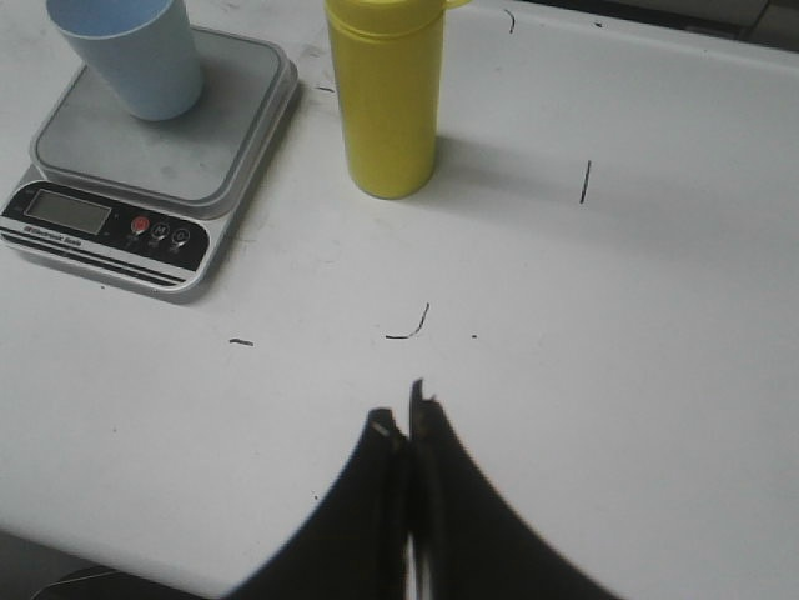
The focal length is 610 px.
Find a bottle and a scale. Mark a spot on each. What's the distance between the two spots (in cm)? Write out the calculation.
Bottle: pixel (387, 43), depth: about 30.5 cm
Scale: pixel (126, 200), depth: about 40.8 cm
Difference in the image plane: about 18.5 cm
Depth difference = 40.8 - 30.5 = 10.3 cm
Straight-line distance = sqrt(difference in the image plane^2 + depth difference^2) = sqrt(18.5^2 + 10.3^2) = 21.2 cm
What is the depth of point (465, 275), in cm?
40.9
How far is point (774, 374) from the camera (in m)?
0.377
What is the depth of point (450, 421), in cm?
36.8
